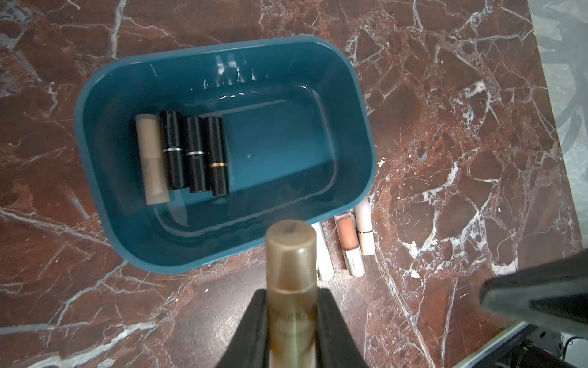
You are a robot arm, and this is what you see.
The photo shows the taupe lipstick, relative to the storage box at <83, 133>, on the right.
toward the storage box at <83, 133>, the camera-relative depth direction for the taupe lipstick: farther
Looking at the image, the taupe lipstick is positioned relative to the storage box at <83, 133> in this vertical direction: down.
